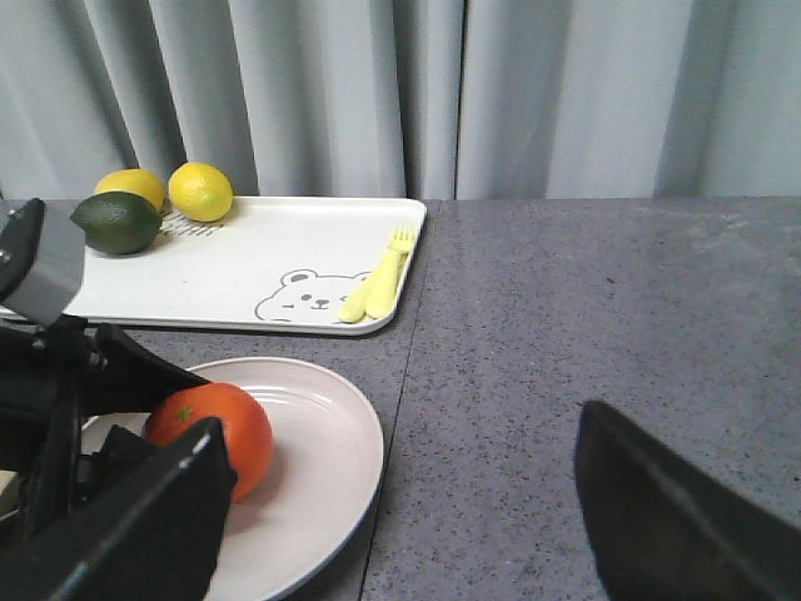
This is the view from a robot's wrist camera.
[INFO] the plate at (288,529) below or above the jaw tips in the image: Below.
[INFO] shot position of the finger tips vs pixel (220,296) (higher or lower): Lower.
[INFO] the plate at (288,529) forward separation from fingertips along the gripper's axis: 17.5 cm.
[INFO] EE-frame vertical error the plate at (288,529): Down: 17.4 cm.
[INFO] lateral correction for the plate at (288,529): Left.
